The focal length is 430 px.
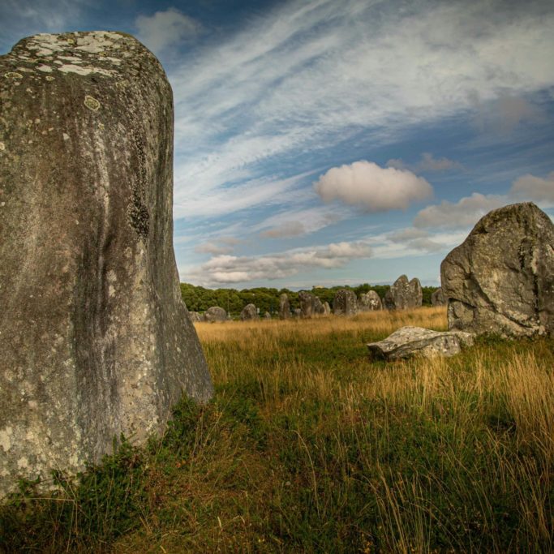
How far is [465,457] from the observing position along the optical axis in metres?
3.97

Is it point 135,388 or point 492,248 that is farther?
point 492,248

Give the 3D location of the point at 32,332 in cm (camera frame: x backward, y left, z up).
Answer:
(-352, 202, -46)

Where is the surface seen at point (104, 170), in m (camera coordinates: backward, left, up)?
(-3.87, 1.57, 0.97)

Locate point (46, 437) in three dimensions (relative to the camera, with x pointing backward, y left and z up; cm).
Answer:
(-347, 188, -131)

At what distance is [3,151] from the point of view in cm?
365

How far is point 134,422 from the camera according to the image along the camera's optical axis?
4.08 metres

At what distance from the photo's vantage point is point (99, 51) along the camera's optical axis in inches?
186

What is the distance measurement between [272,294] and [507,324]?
6516 centimetres

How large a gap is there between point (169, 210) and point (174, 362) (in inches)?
72.0

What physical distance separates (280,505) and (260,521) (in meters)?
0.19

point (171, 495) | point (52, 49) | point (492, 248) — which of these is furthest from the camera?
point (492, 248)

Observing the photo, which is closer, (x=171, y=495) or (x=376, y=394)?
(x=171, y=495)

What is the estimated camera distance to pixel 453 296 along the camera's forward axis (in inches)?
494

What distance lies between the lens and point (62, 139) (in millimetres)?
3760

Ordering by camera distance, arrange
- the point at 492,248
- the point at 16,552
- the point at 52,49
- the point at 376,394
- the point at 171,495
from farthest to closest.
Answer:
the point at 492,248 > the point at 376,394 > the point at 52,49 > the point at 171,495 > the point at 16,552

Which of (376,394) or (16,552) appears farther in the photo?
(376,394)

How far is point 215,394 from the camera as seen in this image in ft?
18.9

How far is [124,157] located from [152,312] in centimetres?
151

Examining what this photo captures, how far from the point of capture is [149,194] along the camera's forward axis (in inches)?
171

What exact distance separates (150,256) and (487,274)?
10.2 metres

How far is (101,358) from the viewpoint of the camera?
3914 mm

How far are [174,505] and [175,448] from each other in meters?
0.74
